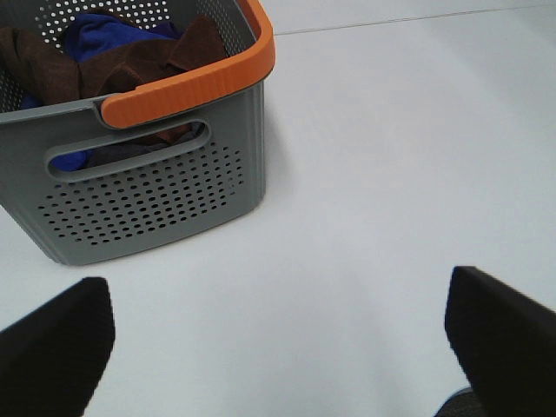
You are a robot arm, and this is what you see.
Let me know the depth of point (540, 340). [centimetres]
It's about 8.3 centimeters away.
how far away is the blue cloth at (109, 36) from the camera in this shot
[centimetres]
About 57.7 centimeters from the camera.
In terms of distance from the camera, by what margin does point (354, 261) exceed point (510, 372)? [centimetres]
That's about 32.5 centimeters.
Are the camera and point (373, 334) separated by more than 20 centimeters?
Yes
